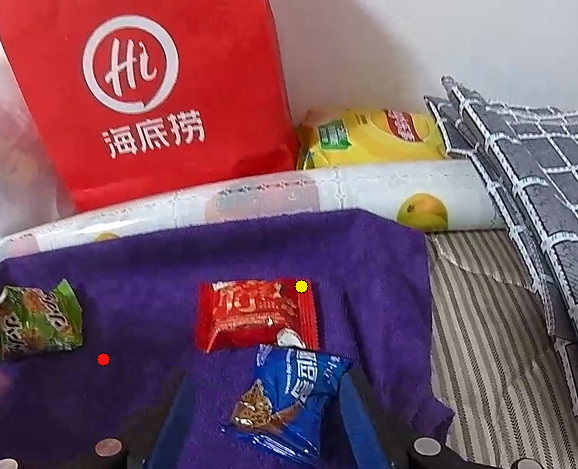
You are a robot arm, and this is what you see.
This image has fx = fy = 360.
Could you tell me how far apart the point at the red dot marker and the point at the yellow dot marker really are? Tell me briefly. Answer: 14.0 centimeters
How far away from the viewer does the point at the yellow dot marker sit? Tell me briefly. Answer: Somewhere near 22.6 centimeters.
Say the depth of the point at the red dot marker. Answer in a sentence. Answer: The camera is 20.5 centimeters from the point at the red dot marker.
